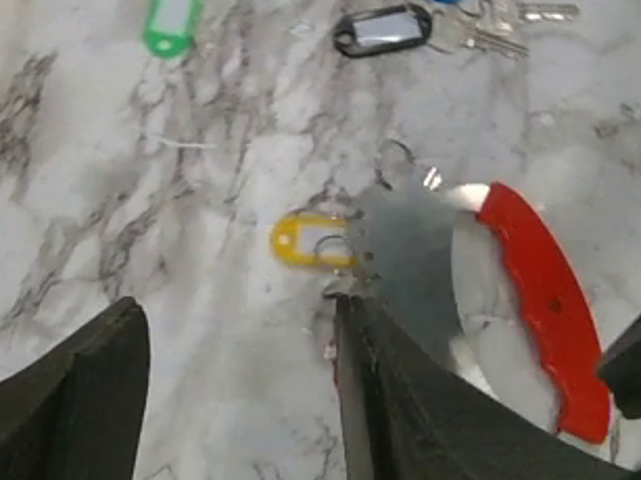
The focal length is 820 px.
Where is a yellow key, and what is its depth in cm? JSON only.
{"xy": [312, 241], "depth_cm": 36.2}
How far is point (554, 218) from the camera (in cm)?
37.3
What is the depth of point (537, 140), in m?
0.382
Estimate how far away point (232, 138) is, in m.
0.373
